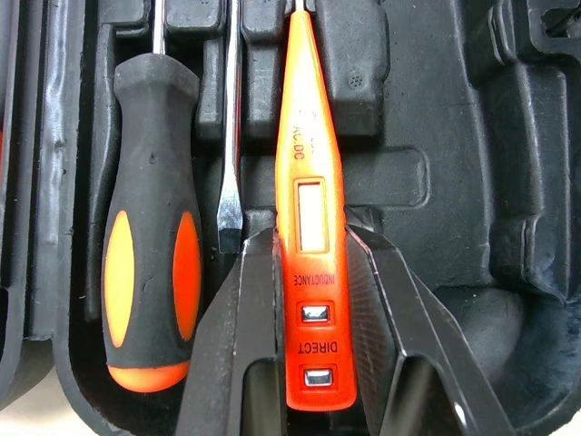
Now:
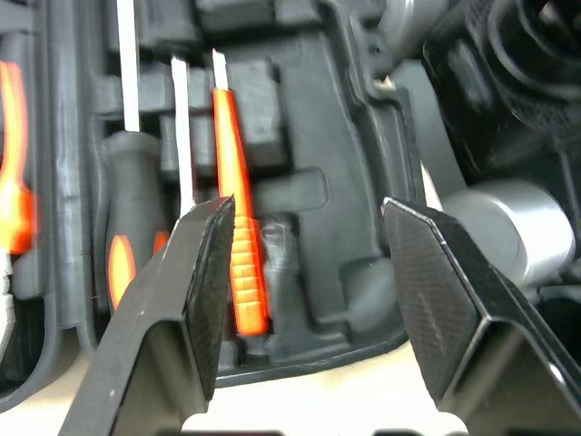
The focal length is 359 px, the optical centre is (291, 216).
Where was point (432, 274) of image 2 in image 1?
on the gripper
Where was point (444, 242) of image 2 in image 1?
on the gripper
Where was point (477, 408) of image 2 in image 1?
on the gripper
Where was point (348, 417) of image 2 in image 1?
out of view
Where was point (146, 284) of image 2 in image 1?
on the gripper
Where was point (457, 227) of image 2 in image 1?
on the gripper
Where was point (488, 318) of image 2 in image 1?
on the gripper
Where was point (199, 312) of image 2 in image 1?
on the gripper
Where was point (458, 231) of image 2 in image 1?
on the gripper
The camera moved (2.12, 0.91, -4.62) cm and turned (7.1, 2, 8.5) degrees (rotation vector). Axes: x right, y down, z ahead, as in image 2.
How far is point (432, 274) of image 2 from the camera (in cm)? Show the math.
Same point in image 1: it moves with the camera, so can't triangulate
Depth by eye ~ 7.2 cm
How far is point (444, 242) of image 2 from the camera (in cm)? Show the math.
Same point in image 1: it moves with the camera, so can't triangulate
Depth by eye ~ 6.8 cm
